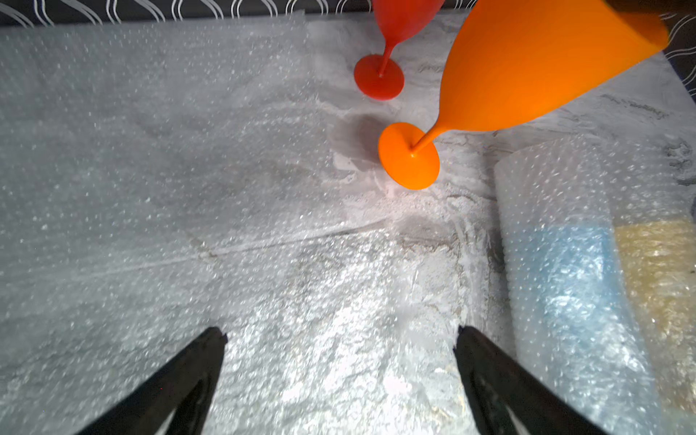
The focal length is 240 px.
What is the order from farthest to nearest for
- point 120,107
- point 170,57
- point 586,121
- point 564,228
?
1. point 586,121
2. point 170,57
3. point 120,107
4. point 564,228

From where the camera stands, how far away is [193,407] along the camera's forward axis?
0.265 feet

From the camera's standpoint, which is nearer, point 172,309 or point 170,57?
point 172,309

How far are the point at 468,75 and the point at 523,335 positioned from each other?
0.246 meters

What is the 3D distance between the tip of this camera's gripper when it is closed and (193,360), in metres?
0.052

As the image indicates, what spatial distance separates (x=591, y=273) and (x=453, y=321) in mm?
134

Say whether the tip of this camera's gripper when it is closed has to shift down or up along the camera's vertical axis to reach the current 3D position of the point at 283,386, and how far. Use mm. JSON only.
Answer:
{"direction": "down", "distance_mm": 115}

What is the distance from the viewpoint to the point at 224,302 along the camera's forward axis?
0.834 ft

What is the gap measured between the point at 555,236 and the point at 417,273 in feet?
0.458

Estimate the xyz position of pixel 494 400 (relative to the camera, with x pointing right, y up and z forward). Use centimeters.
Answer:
(5.0, -6.0, 8.1)

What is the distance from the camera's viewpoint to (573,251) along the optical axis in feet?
0.768

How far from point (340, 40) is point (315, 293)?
0.338 meters

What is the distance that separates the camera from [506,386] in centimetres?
7.0

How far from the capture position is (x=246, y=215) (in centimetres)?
28.0

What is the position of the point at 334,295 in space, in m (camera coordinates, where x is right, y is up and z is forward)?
(-0.010, -0.091, 0.270)

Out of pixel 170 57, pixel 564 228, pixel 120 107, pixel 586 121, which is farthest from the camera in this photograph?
pixel 586 121

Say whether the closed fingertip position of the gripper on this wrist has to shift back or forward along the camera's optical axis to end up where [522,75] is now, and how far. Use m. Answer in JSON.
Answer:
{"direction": "forward", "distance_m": 0.034}

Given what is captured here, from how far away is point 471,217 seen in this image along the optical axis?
0.315 m

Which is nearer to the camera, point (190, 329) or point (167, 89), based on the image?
point (190, 329)

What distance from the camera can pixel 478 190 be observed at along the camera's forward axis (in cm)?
32.6

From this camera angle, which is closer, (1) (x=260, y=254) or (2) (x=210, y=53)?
(1) (x=260, y=254)

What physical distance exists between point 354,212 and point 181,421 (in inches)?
9.28

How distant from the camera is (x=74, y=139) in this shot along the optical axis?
27.9 cm

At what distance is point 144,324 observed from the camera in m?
0.241

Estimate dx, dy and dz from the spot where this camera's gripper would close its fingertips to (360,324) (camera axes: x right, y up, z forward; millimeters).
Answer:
(19, -69, 170)

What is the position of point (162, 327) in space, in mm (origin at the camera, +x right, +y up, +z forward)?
(-180, -112, 242)

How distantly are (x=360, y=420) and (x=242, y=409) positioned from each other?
0.376 feet
